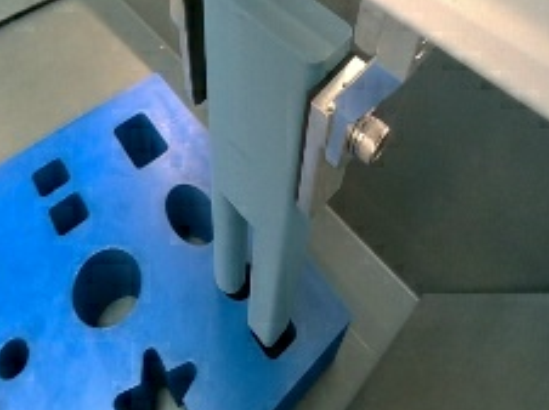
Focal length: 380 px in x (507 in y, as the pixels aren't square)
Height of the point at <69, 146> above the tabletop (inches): 1.9
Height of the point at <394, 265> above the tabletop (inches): 0.0
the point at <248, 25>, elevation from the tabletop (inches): 7.7
